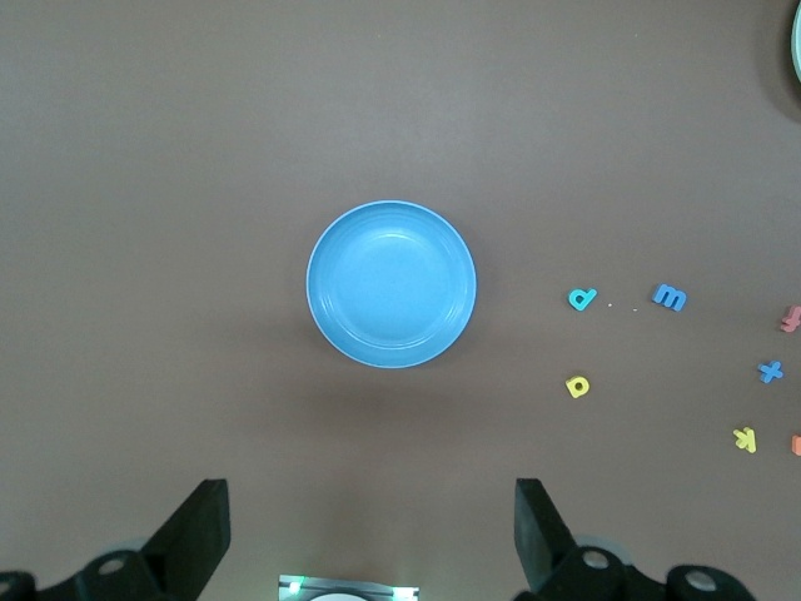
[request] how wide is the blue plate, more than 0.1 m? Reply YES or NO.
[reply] YES
